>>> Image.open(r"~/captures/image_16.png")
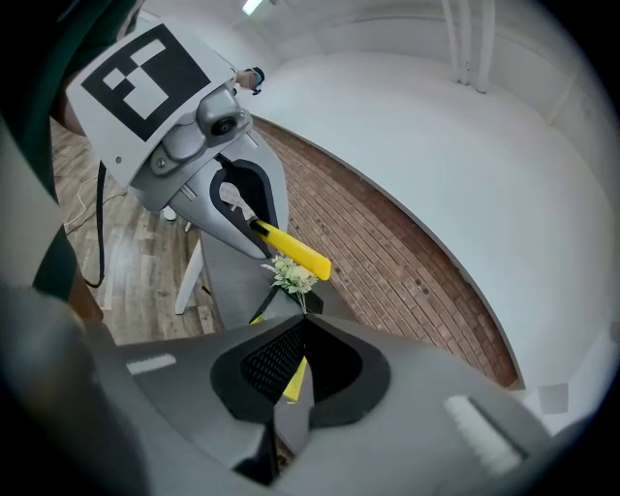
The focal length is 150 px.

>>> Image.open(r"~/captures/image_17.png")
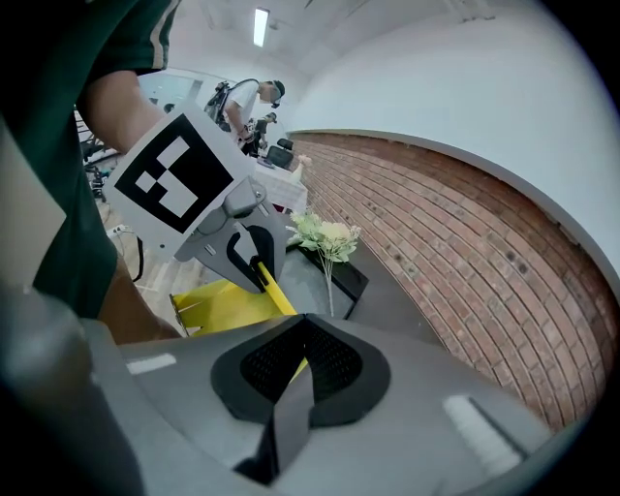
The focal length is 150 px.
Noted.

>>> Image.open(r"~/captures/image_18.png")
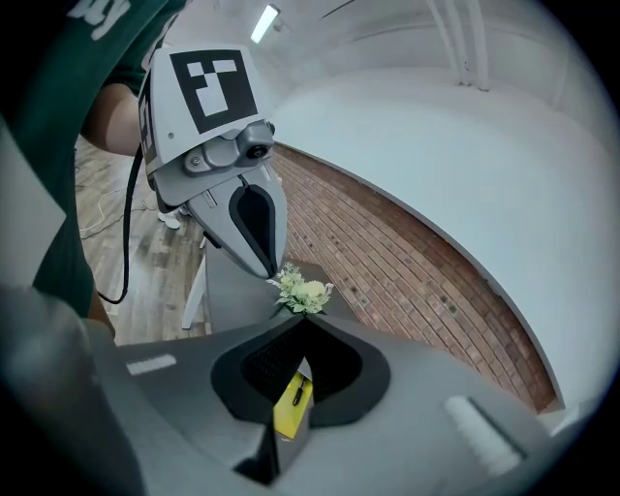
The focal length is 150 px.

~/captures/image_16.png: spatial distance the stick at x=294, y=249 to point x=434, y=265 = 99 cm
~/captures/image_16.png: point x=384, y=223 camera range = 92 cm
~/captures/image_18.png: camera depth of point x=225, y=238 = 10 cm
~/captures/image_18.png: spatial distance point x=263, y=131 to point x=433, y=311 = 99 cm
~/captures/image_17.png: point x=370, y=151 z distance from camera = 101 cm
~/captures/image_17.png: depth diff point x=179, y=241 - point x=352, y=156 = -112 cm
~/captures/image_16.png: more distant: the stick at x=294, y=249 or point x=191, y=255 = point x=191, y=255
